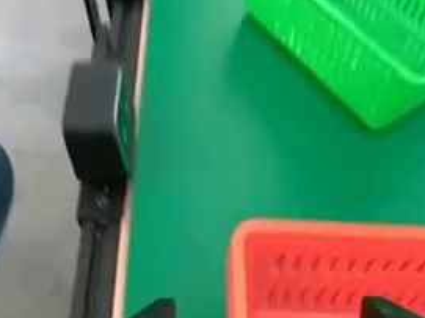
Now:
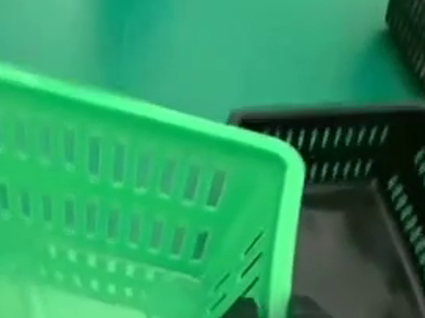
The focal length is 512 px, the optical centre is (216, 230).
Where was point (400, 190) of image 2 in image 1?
out of view
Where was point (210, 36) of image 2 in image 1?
out of view
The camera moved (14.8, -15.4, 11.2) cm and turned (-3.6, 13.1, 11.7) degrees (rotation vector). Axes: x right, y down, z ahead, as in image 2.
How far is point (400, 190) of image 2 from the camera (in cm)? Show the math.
Match in image 1: out of view, so can't triangulate
Estimated depth: about 27.6 cm
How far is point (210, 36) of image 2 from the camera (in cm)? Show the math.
Match in image 1: out of view, so can't triangulate
Estimated depth: about 33.2 cm
